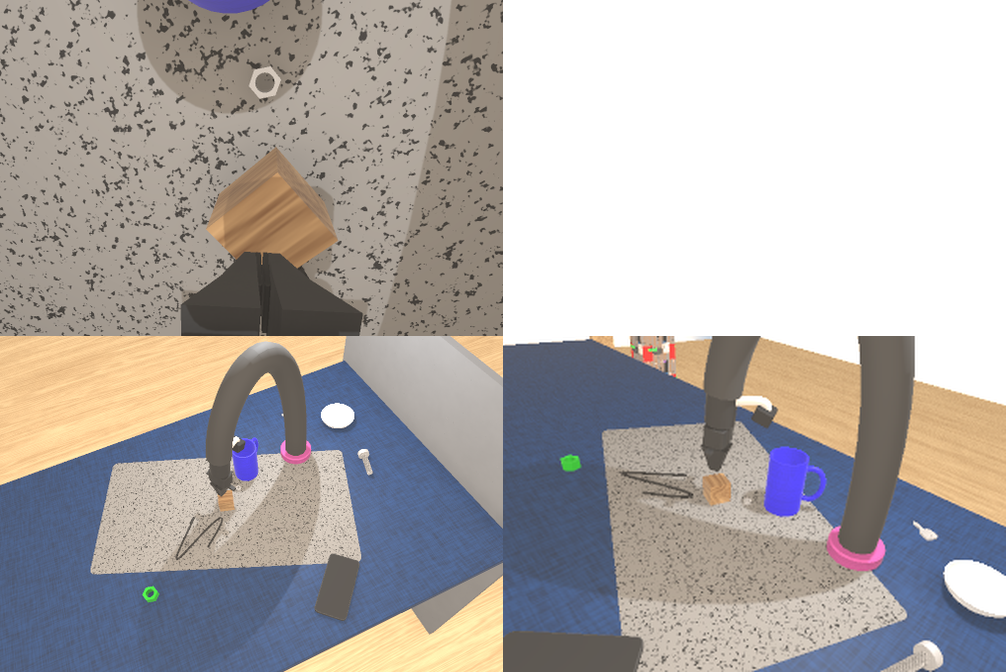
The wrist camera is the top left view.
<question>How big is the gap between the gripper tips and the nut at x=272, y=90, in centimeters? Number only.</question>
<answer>8</answer>
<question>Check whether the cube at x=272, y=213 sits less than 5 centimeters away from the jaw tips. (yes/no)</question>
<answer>yes</answer>
